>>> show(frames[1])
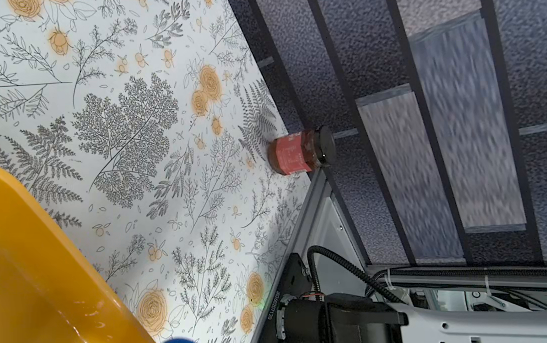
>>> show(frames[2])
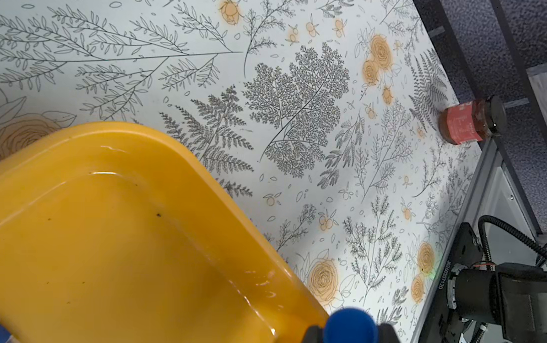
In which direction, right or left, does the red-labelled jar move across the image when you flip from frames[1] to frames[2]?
right

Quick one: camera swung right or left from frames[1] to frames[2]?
left

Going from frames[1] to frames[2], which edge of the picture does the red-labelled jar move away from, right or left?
left

